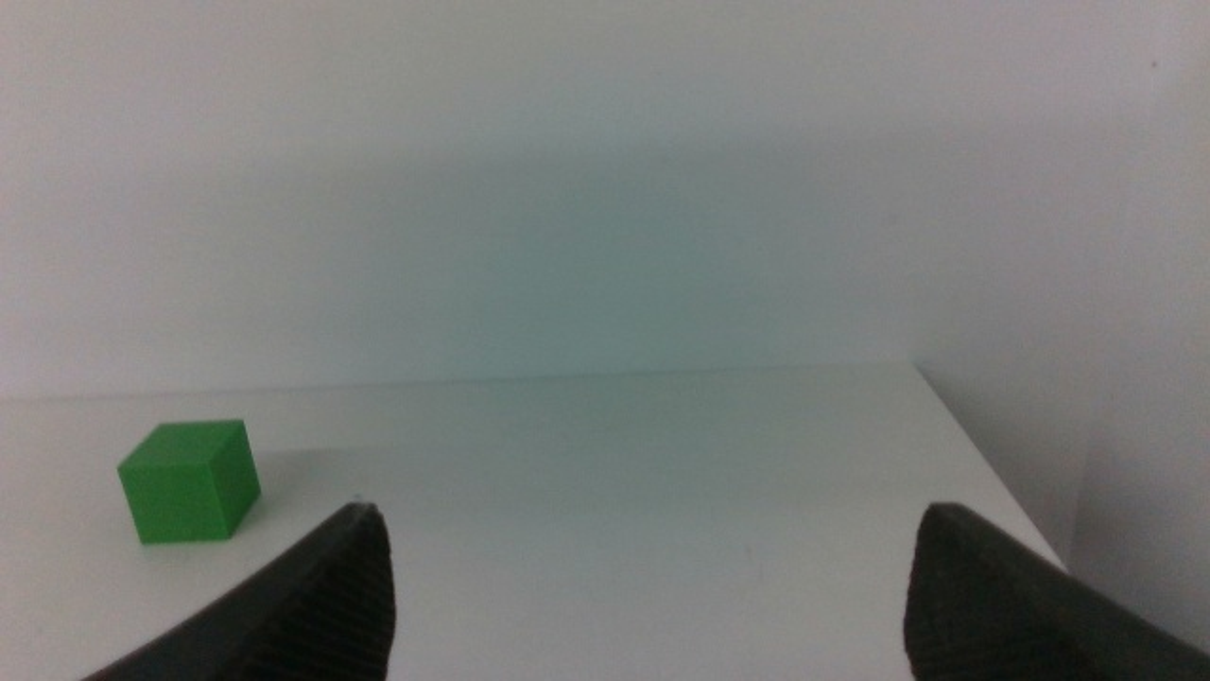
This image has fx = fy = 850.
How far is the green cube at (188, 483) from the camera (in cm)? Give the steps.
Real size: about 7.0 cm
Edge pixels: (183, 422), (194, 539)
Apparent size = sqrt((194 - 183)^2 + (539 - 422)^2) = 118 px
Depth = focal length * real size / apparent size = 850 * 7.0 / 118 = 50.4 cm
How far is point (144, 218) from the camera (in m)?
0.615
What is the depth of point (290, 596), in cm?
8.9
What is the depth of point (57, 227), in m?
0.620
